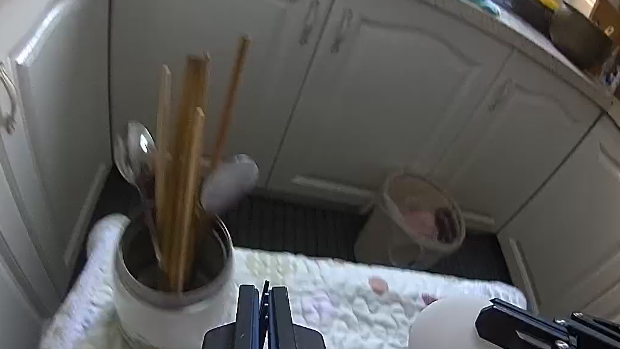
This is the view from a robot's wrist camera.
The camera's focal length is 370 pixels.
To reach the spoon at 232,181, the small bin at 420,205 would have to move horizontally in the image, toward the left.
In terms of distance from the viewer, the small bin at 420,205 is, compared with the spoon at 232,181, farther.
